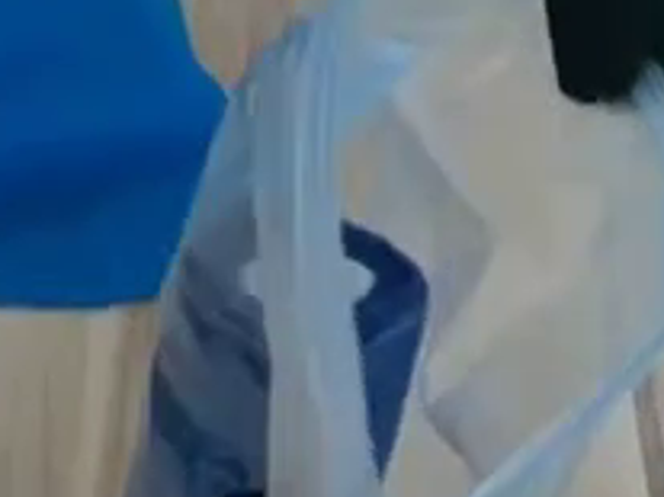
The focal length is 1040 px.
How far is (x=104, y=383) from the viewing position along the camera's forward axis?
0.268m

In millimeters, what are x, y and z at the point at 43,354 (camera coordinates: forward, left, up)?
(265, 75, -28)

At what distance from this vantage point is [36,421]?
10.04 inches

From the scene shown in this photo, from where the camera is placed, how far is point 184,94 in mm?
311

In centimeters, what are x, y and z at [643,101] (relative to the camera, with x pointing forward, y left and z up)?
(12.8, -3.7, 1.7)

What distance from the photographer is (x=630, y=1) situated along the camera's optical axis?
0.400ft

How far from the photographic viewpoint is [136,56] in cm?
31.2

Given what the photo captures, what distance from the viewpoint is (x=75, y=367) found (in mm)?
267

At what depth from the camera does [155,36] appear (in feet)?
1.051

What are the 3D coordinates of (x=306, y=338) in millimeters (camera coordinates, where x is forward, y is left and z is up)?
(99, 3, -9)

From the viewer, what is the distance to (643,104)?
0.128 meters

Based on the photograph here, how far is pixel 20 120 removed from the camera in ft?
0.915
